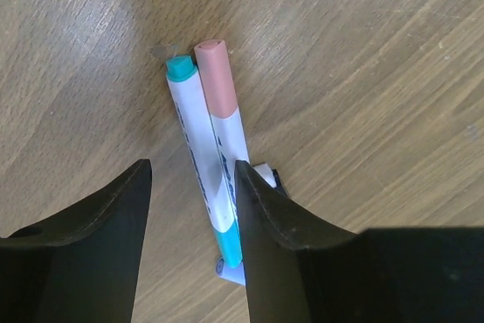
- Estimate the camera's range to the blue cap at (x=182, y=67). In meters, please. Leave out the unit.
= 0.133
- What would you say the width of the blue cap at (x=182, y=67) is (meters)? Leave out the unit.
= 0.011
